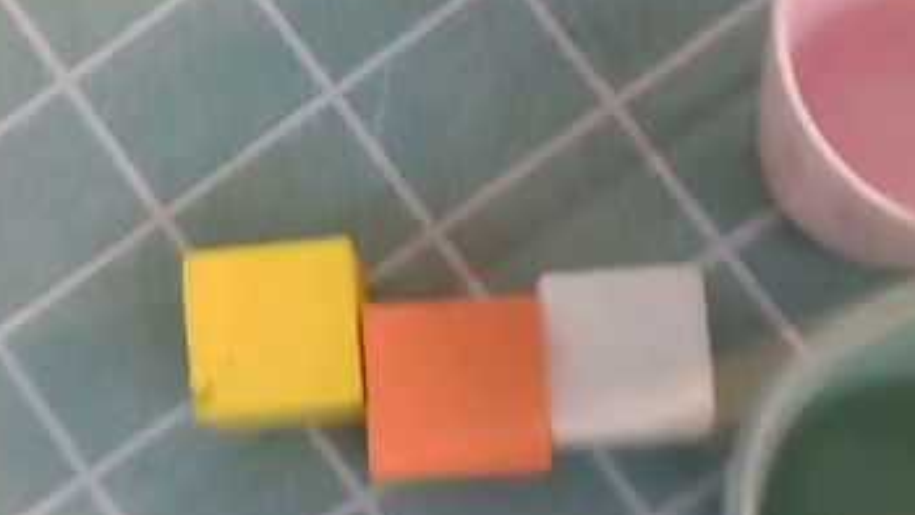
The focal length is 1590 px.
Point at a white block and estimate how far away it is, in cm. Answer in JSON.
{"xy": [628, 356], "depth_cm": 32.1}
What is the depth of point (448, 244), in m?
0.361
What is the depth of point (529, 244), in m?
0.358
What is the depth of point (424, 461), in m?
0.317
